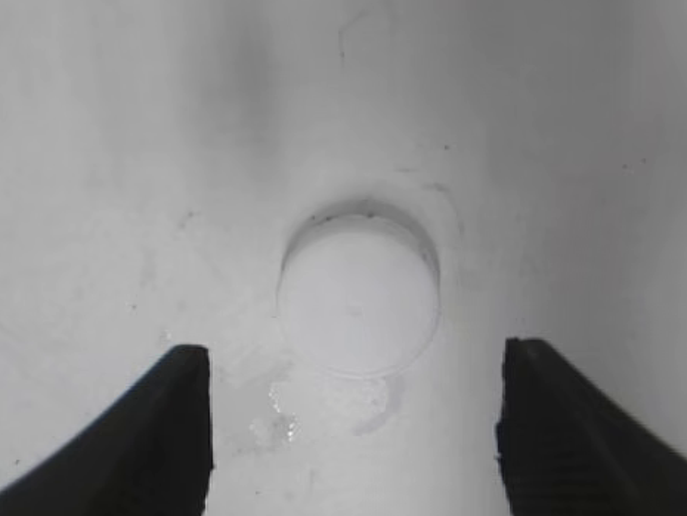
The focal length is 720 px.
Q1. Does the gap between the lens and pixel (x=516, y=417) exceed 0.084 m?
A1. yes

